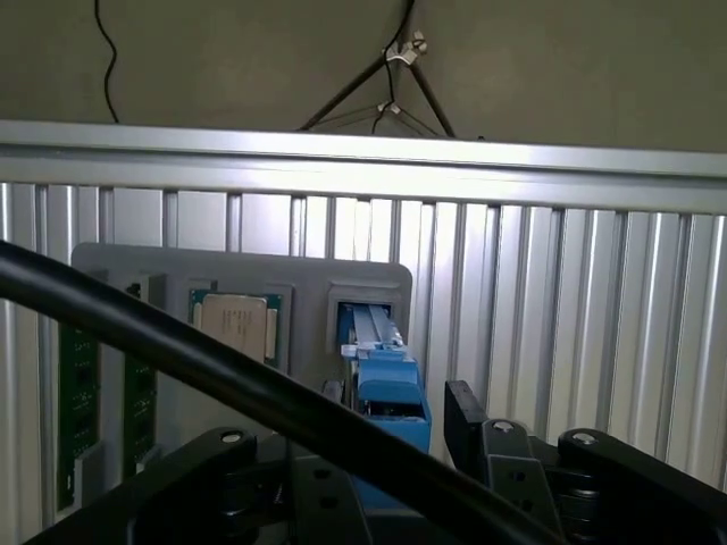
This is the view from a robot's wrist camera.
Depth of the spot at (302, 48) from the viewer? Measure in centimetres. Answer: 105.0
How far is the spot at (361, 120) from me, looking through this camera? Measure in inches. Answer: 39.4
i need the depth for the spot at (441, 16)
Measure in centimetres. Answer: 106.1
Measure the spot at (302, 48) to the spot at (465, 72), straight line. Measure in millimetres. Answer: 391
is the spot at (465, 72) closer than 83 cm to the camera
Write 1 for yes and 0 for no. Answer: 0
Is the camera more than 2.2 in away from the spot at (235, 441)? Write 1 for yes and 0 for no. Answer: 1
